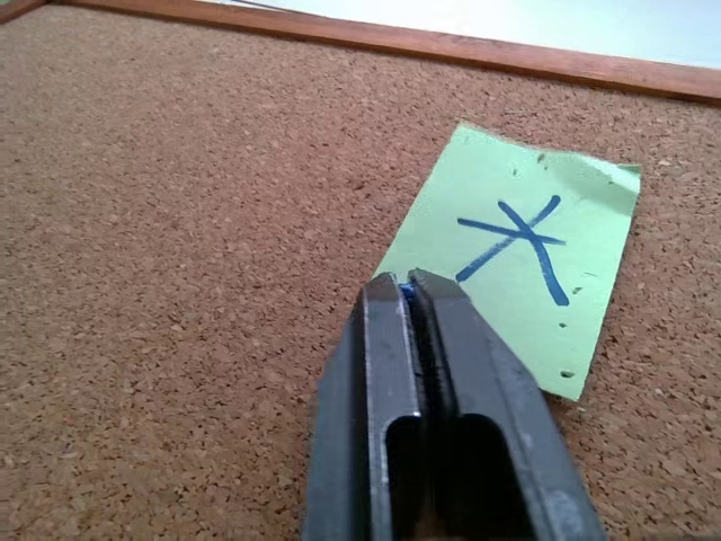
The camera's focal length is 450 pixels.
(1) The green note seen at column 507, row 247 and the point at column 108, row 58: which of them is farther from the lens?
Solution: The point at column 108, row 58
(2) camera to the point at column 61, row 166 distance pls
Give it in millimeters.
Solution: 153 mm
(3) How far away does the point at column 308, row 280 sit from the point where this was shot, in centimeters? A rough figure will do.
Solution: 11 cm
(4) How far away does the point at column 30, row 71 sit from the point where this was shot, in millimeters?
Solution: 200 mm
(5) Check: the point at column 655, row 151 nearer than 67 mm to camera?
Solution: No
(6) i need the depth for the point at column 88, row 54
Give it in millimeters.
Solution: 205 mm
